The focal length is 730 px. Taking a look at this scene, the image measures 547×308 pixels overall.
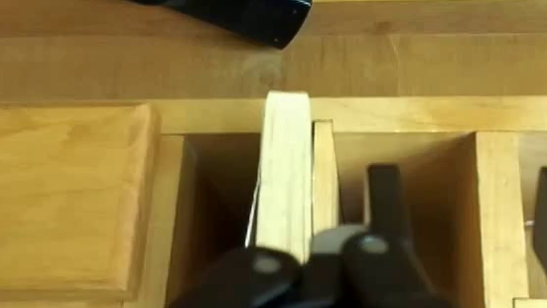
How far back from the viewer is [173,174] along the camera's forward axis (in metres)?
0.323

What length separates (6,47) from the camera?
0.532 m

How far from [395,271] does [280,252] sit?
0.063 feet

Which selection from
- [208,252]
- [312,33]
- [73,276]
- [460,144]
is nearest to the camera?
[73,276]

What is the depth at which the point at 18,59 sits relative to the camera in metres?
0.527

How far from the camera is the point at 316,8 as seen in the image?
0.481 meters

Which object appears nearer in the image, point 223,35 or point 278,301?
point 278,301

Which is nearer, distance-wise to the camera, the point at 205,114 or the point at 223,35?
the point at 205,114

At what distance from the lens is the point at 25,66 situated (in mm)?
525

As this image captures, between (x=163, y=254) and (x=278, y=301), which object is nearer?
(x=278, y=301)

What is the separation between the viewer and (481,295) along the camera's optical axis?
0.292m

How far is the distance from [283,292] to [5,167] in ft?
0.745

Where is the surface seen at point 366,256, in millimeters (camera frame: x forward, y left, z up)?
(122, -16, -17)

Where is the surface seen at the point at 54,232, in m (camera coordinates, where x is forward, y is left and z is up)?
(0.297, 0.086, -0.031)

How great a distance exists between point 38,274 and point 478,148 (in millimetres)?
186

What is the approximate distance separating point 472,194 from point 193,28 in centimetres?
25.9

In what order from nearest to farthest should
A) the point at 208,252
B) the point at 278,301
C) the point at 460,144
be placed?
the point at 278,301, the point at 460,144, the point at 208,252

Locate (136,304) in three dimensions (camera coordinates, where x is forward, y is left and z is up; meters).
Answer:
(0.299, 0.054, -0.060)

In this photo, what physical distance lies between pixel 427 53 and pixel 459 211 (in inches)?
6.36

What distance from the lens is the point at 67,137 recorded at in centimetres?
31.4

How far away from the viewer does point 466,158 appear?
1.084 feet

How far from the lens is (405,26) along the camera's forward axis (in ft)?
1.603

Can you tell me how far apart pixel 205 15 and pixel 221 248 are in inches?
6.34
